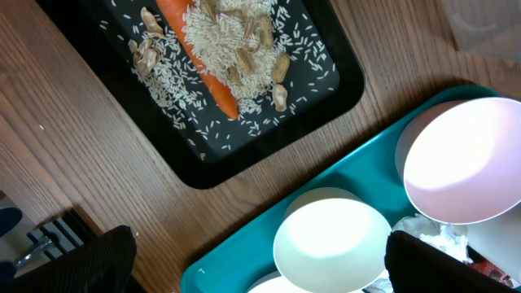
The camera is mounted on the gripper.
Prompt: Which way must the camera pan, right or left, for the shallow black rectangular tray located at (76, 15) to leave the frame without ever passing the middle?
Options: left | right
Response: right

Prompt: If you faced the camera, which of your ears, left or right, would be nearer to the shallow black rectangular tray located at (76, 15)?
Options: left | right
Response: right

